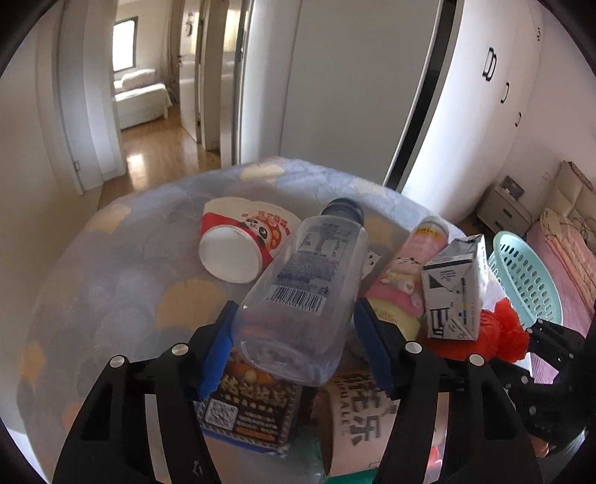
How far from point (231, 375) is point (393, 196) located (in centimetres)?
27.5

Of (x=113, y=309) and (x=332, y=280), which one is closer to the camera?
(x=332, y=280)

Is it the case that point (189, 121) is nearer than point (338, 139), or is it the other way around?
point (338, 139)

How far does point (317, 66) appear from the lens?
0.566 m

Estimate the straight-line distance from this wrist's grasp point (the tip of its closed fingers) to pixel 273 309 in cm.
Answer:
3.7

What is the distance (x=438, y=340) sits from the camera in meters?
0.120

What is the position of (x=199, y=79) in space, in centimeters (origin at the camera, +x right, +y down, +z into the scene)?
(-83.7, -142.9, 144.2)

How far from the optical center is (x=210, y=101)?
152.8 cm

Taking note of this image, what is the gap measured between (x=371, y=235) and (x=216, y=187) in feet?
0.564

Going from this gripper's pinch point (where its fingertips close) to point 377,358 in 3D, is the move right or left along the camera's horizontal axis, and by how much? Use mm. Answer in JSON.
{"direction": "right", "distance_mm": 31}

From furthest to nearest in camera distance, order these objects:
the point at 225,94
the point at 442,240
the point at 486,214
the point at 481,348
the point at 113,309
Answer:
the point at 486,214, the point at 225,94, the point at 442,240, the point at 113,309, the point at 481,348

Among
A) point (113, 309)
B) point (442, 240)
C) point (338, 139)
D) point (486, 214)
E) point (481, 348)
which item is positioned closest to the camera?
point (481, 348)

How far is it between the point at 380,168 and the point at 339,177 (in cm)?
31.2

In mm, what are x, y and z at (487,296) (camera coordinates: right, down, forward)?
(223, 59, 198)

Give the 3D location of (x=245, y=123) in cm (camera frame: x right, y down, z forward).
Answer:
(-19.8, -46.7, 76.5)

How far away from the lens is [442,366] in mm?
63

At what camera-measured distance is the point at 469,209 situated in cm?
147.1

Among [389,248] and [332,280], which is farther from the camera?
[389,248]

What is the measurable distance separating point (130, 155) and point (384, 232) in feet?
8.406

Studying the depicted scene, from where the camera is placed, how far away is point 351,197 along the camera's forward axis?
26.2 centimetres

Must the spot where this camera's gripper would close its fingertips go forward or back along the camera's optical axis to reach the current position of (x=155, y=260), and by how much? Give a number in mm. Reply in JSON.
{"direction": "forward", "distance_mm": 35}

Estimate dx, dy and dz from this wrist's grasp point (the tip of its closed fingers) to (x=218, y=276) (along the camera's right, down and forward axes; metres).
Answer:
(-0.057, -0.013, 0.029)

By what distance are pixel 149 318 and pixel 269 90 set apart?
854 millimetres

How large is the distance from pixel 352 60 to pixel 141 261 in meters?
0.652

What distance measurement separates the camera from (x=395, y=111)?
1.408 ft

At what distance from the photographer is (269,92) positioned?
28.25 inches

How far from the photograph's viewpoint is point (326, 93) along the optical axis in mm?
586
